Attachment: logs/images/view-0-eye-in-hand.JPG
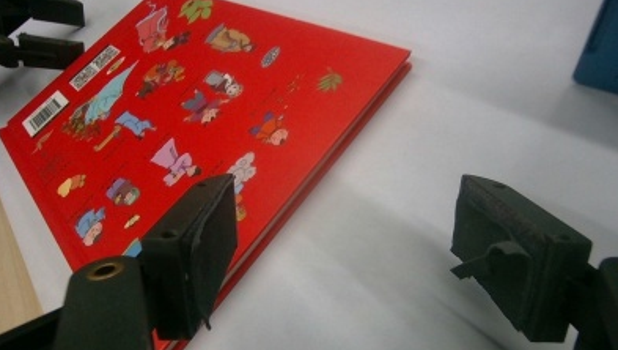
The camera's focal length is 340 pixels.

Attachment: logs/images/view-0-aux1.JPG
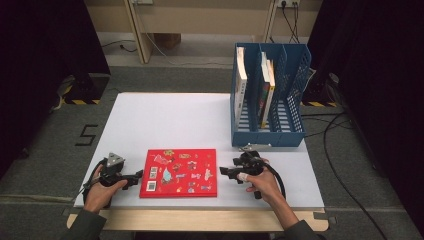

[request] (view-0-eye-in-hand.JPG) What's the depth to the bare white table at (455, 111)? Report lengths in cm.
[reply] Roughly 14.5 cm
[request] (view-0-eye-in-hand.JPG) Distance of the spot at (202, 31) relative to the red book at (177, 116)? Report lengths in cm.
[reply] Roughly 6.9 cm
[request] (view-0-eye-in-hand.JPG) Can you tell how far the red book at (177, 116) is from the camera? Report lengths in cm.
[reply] Roughly 19.3 cm
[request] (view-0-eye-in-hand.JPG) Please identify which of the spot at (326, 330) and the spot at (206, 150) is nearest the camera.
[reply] The spot at (326, 330)
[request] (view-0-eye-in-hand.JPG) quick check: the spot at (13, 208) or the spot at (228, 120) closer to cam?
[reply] The spot at (228, 120)
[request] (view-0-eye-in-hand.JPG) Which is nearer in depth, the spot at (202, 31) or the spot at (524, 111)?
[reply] The spot at (524, 111)
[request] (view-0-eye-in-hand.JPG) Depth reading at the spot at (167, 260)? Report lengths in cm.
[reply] Roughly 6.6 cm
